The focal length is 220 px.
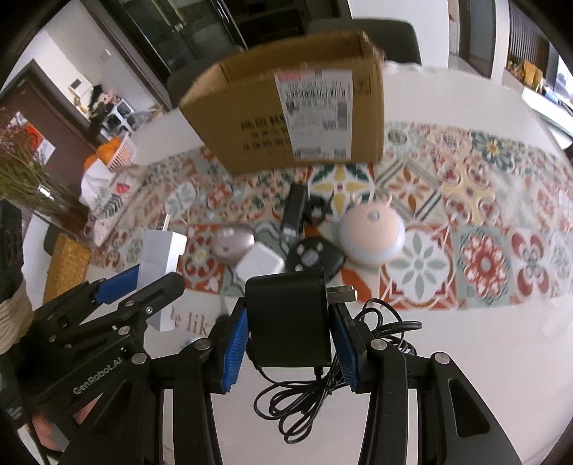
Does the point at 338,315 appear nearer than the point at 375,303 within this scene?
Yes

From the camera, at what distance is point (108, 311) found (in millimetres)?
321

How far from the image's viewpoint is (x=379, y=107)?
18.4 cm

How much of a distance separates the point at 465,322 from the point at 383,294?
0.102m

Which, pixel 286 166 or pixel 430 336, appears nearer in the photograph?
pixel 430 336

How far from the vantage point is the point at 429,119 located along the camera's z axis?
0.906ft

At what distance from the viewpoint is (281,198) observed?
0.291 meters

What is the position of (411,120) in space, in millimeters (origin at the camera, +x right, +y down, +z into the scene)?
(206, -213, 286)

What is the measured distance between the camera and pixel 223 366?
6.6cm

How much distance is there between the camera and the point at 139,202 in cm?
41.4

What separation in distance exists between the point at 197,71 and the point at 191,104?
0.590 metres

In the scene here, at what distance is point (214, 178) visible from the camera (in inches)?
13.84

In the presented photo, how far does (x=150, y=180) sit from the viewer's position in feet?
1.426

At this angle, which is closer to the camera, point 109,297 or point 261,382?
point 109,297

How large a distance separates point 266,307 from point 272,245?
16.5 cm

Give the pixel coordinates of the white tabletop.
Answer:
(466,358)

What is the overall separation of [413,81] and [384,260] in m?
0.441

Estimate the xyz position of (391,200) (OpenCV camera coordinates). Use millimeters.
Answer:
(124, -56, 244)
